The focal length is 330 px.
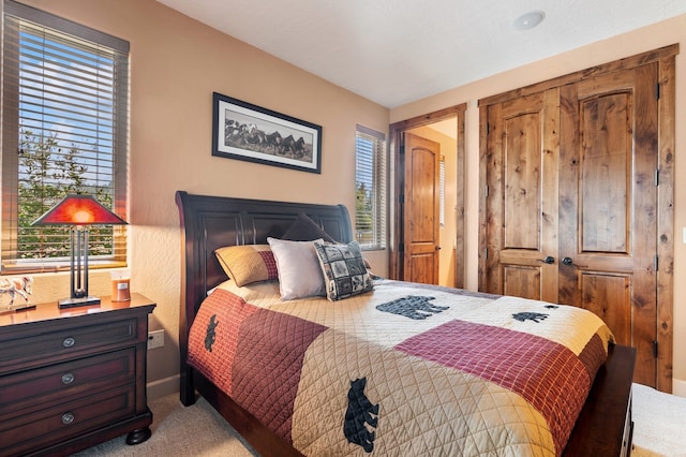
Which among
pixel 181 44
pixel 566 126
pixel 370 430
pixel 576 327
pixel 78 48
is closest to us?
pixel 370 430

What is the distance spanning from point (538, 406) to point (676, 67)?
2813mm

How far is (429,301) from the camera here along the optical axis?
1914 millimetres

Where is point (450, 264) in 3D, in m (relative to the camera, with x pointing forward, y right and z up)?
(5.14, 1.67, -0.56)

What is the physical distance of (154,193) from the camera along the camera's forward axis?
2.19m

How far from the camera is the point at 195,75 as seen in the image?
2393mm

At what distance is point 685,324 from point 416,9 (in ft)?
9.34

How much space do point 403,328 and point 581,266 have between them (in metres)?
2.16

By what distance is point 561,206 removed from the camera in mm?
2811

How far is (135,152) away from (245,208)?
803 mm

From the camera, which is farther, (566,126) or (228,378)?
(566,126)

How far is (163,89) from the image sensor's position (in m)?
2.23

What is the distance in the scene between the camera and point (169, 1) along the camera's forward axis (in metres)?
2.19

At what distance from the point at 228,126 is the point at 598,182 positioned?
9.68 feet

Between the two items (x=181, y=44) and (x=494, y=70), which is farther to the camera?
(x=494, y=70)

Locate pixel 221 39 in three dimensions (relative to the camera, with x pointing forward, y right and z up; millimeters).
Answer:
(2527, -928, 1444)

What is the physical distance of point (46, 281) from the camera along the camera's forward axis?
70.9 inches

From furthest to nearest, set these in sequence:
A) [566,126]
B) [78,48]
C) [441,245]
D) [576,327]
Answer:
[441,245] → [566,126] → [78,48] → [576,327]

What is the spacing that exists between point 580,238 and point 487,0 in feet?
6.41

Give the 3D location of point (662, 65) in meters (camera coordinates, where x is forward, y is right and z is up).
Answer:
(2.37, 2.29, 1.16)

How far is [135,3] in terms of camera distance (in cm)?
212

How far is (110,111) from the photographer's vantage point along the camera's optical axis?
2.04 meters

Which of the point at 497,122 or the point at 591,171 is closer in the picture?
the point at 591,171
